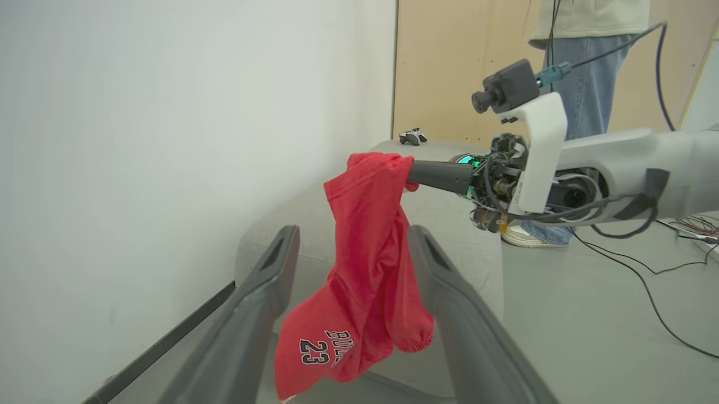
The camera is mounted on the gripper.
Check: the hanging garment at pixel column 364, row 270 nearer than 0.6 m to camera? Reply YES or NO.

YES.

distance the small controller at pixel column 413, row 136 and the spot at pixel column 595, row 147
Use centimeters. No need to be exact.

Around 101 cm.

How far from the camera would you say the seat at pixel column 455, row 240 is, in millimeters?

Around 538 mm.

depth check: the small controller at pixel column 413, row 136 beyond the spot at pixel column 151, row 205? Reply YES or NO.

YES.

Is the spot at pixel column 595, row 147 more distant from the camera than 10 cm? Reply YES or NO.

YES.

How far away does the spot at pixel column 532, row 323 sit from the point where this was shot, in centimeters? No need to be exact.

Around 78 cm.

